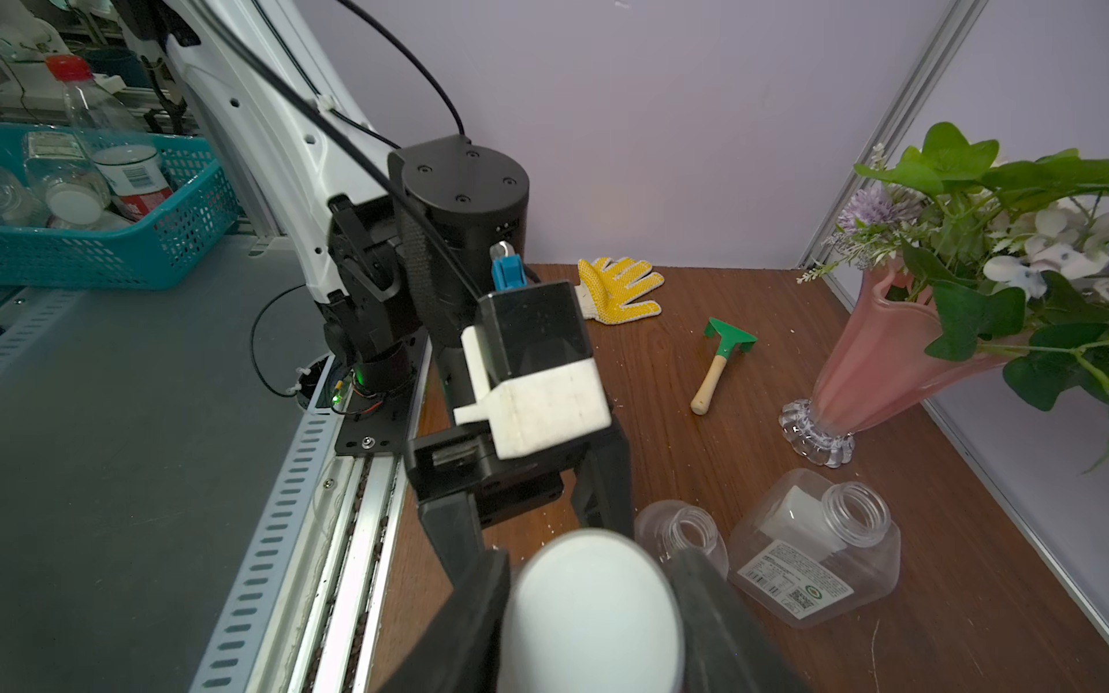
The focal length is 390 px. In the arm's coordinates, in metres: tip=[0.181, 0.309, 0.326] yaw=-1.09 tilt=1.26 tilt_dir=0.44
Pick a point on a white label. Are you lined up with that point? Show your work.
White label: pixel (781, 573)
Going straight down, the gripper lands at: (576, 571)
Offset right in the image ≈ 0.204 m
Offset up in the image ≈ 0.082 m
Image right, in the arm's axes = (cos(yaw), sin(yaw)) = (cos(-1.09), sin(-1.09)) = (0.462, -0.887)
Image up, in the arm's axes = (-sin(yaw), cos(yaw)) = (0.887, 0.462)
Move = offset right × image right + offset up × image up = 0.204 × (0.462, -0.887) + 0.082 × (0.887, 0.462) = (0.167, -0.143) m
Target = tip + move = (0.181, 0.309) + (0.167, -0.143) = (0.348, 0.166) m
Length of the move = √(0.167² + (-0.143)²) = 0.220 m
Lined up (within 0.02 m)? 0.220 ≥ 0.02, so no
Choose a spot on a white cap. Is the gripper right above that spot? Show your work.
White cap: pixel (592, 607)
Going straight down, the gripper lands at: (576, 571)
Offset right in the image ≈ 0.003 m
Offset up in the image ≈ -0.009 m
Image right, in the arm's axes = (cos(yaw), sin(yaw)) = (cos(-1.09), sin(-1.09)) = (0.462, -0.887)
Image up, in the arm's axes = (-sin(yaw), cos(yaw)) = (0.887, 0.462)
Move = offset right × image right + offset up × image up = 0.003 × (0.462, -0.887) + (-0.009) × (0.887, 0.462) = (-0.007, -0.007) m
Target = tip + move = (0.181, 0.309) + (-0.007, -0.007) = (0.174, 0.302) m
Length of the move = √((-0.007)² + (-0.007)²) = 0.010 m
Lined up (within 0.02 m)? 0.010 < 0.02, so yes
